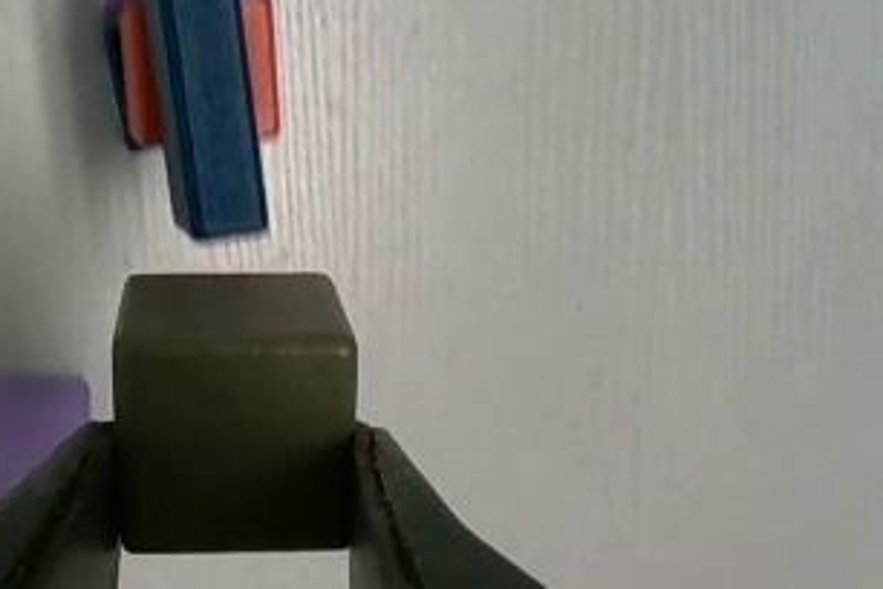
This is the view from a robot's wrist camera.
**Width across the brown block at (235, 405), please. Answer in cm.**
2.9 centimetres

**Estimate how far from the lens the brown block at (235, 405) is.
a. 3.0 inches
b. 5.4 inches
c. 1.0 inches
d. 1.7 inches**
b

